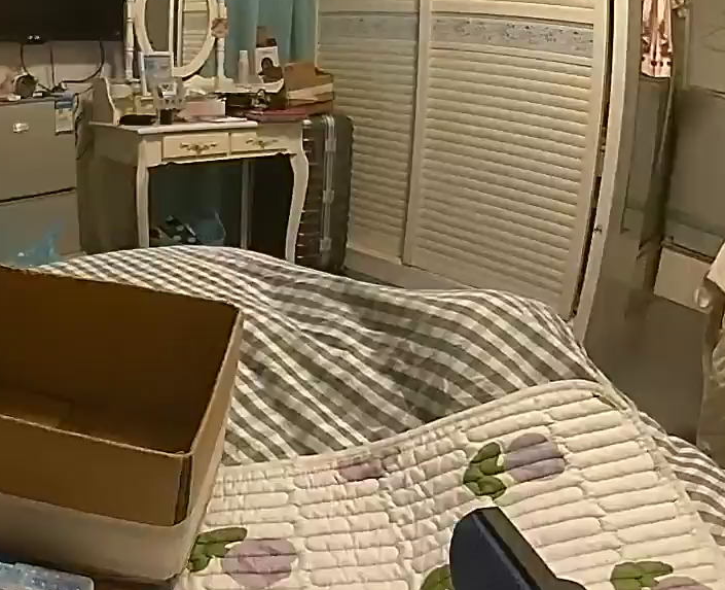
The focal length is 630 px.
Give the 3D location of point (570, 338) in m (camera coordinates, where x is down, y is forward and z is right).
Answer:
(0.034, 0.520, 0.179)

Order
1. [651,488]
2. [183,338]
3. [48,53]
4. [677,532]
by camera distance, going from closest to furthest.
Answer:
1. [677,532]
2. [651,488]
3. [183,338]
4. [48,53]

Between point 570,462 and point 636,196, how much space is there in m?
2.24

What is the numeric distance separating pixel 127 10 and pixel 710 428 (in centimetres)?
230.1

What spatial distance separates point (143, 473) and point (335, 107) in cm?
263.6

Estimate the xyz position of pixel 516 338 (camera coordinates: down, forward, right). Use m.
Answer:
(0.033, 0.497, 0.124)

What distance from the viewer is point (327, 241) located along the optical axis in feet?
8.72

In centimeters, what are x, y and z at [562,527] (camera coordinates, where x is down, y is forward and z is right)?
(13.5, 35.5, 12.8)

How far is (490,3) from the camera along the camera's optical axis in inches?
85.90

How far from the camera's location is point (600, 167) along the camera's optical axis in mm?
2096

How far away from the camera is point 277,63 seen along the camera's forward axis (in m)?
2.60

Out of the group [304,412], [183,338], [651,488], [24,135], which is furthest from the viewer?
[24,135]

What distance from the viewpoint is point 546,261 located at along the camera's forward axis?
7.521ft

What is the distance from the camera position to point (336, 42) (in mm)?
2726

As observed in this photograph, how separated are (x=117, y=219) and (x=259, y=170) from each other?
0.72 m

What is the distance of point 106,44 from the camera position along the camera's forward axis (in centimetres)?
208.2

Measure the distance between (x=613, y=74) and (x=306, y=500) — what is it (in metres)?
2.03

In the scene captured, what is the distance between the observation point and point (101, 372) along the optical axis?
1.430 feet

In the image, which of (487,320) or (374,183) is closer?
(487,320)

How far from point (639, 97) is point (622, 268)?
2.203ft

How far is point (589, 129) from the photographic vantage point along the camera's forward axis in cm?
206.6

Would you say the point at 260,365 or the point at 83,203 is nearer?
the point at 260,365

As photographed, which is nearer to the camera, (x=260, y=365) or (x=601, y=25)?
(x=260, y=365)
